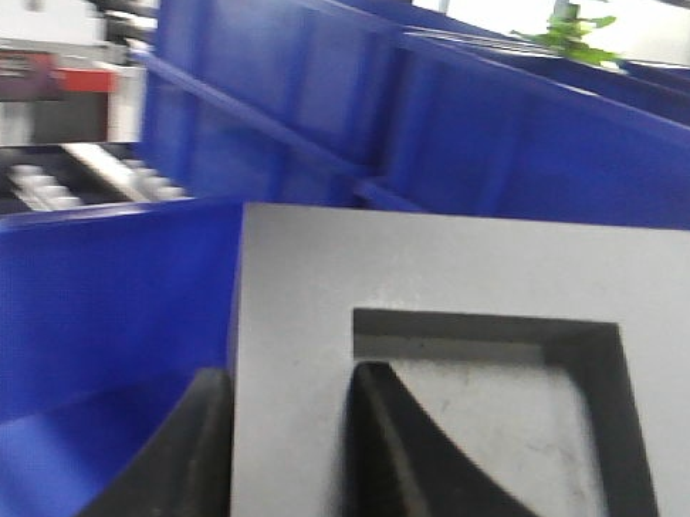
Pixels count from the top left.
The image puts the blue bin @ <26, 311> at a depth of 49.0 cm.
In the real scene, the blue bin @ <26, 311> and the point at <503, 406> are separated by 43.8 cm, point to point.
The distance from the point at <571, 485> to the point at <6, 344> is 45.7 cm.
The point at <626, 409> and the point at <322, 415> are 5.6 cm apart.
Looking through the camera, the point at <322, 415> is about 11.7 cm away.
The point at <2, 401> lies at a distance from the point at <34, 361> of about 3.7 cm.
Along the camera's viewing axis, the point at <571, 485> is 13.3 cm out.
